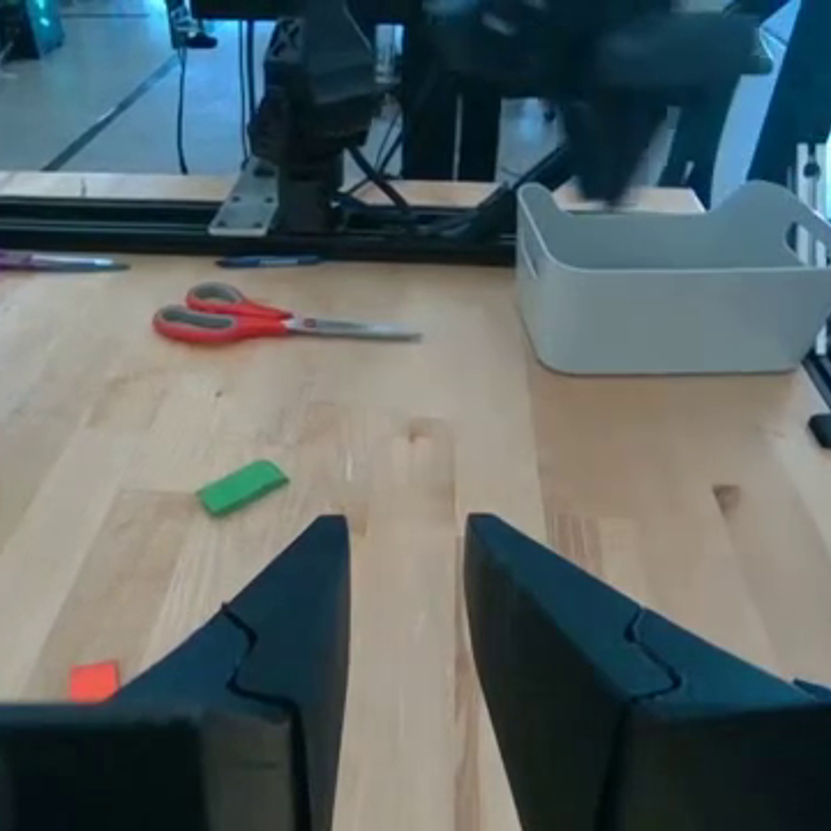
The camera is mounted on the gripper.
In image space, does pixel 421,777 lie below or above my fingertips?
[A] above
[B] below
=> B
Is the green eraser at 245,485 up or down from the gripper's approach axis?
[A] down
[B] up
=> A
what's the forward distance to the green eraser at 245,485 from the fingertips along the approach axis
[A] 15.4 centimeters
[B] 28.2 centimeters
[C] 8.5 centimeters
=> B
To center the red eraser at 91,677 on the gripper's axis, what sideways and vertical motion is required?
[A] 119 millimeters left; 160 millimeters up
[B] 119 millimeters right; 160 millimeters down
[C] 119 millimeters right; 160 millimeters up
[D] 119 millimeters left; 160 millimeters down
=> D
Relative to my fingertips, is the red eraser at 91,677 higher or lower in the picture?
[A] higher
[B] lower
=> B
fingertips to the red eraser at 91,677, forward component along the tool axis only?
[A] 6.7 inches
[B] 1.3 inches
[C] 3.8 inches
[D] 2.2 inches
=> A
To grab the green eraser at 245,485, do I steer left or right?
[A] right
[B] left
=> B
